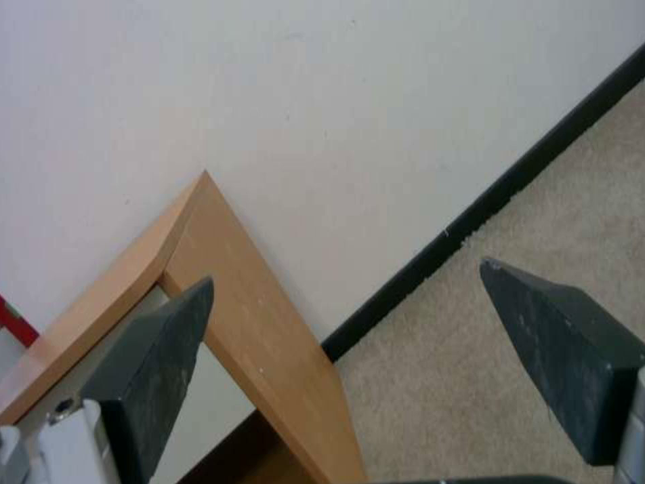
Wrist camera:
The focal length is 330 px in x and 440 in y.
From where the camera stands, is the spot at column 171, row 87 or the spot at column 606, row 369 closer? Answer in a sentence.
The spot at column 606, row 369 sits closer.
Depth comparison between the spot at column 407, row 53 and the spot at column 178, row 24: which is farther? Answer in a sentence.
My answer is the spot at column 407, row 53.
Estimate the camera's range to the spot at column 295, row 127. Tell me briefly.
66 centimetres.
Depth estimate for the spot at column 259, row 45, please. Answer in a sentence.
The camera is 61 centimetres from the spot at column 259, row 45.
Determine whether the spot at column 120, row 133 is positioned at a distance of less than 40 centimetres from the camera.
no
